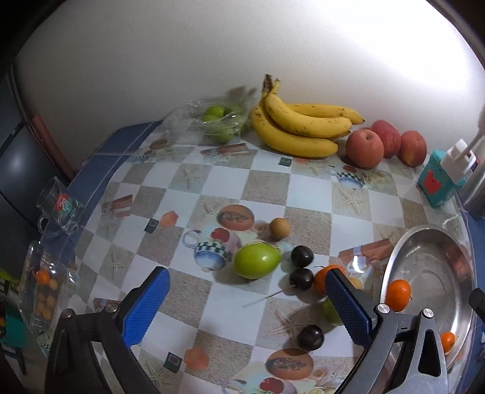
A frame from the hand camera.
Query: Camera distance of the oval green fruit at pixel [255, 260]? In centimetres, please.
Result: The oval green fruit at pixel [255, 260] sits about 18.9 centimetres away.
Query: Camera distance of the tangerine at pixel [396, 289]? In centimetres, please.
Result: The tangerine at pixel [396, 289] sits about 14.4 centimetres away.
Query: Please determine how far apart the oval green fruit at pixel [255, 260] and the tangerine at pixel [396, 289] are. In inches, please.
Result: Around 6.7 inches.
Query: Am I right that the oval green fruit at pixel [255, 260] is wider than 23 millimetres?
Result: yep
